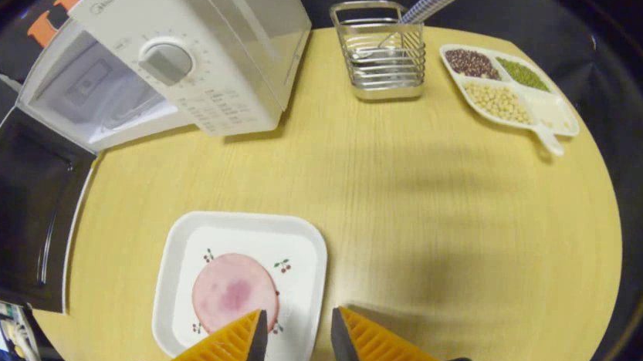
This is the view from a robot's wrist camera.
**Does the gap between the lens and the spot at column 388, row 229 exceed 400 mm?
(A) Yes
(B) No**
(B)

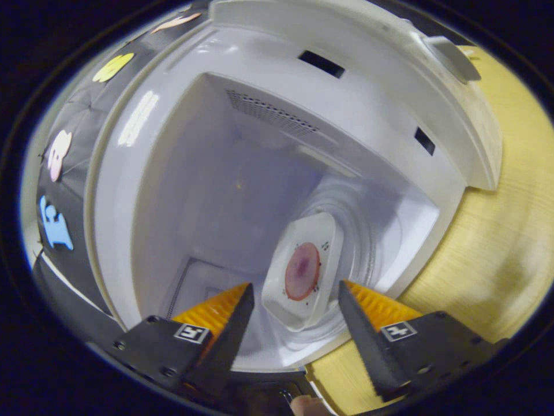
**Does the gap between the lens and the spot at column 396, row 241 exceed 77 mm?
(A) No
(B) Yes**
(B)

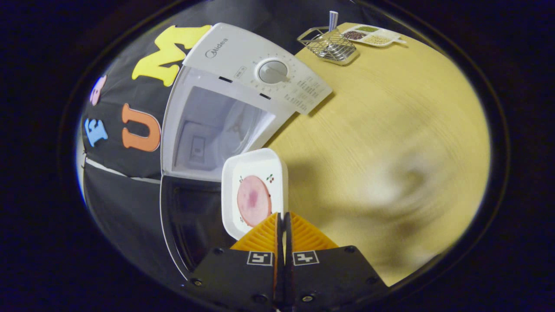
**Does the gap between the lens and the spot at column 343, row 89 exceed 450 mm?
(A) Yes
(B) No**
(B)

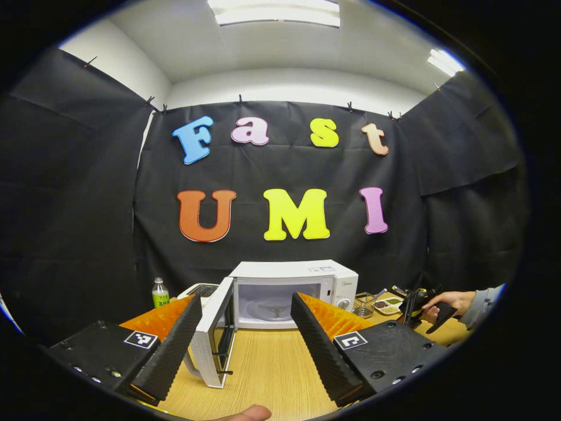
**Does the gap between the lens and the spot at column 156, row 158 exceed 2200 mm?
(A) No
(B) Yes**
(A)

